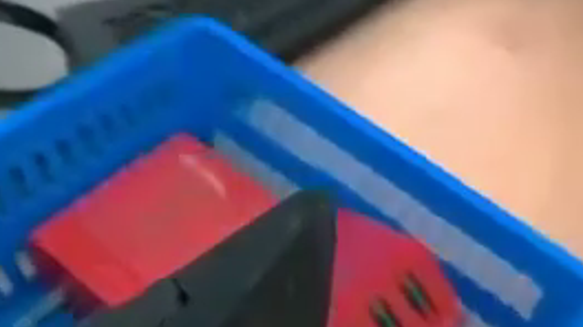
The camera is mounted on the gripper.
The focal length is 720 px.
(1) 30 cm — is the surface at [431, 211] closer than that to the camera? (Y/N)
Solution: Y.
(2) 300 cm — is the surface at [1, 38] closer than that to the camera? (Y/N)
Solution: Y.
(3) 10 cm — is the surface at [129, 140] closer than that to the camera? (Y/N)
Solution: N.
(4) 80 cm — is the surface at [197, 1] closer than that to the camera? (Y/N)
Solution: Y.
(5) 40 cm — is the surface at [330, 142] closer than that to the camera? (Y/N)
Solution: Y.
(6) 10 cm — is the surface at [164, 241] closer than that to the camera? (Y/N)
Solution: N.
